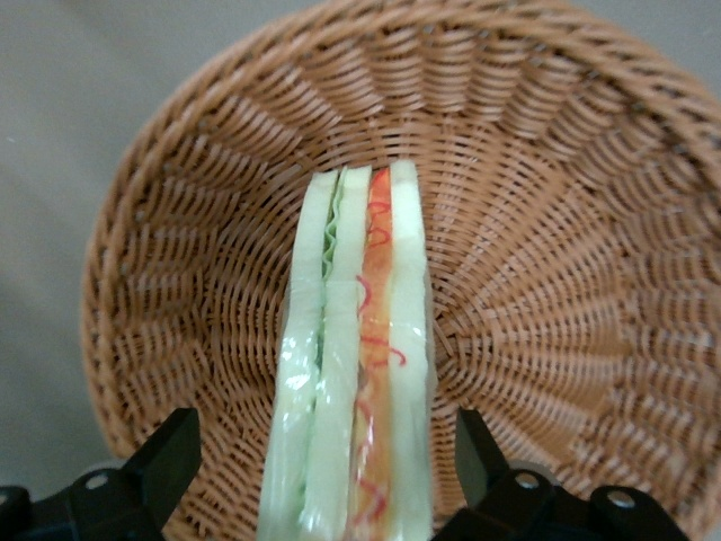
The estimated distance from the sandwich at (361, 372) to the surface at (599, 206) is 14.4 centimeters.
Measured in 3D, the distance from the surface at (110, 162) to the surface at (391, 142) is 14.3 centimeters.
Of the surface at (110, 162) and the sandwich at (361, 372), the more remote from the camera is the surface at (110, 162).
